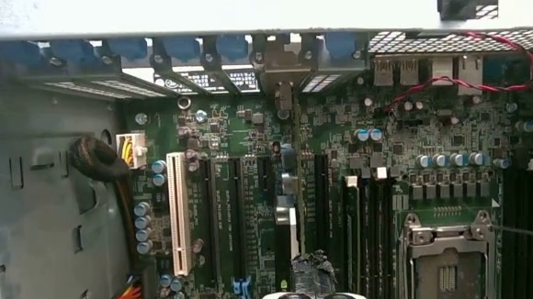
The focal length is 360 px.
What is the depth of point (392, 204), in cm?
26.3
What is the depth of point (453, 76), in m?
0.238
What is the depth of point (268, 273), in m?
0.268
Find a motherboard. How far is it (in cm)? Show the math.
Position in the image: (358, 182)
Edges: (134, 188), (503, 195)
Span in pixels = sqrt((503 - 134)^2 + (195 - 188)^2) = 369 px
Real span ≈ 27.2 cm
Distance = focal length * real span / span in pixels = 360 * 27.2 / 369 = 26.5 cm
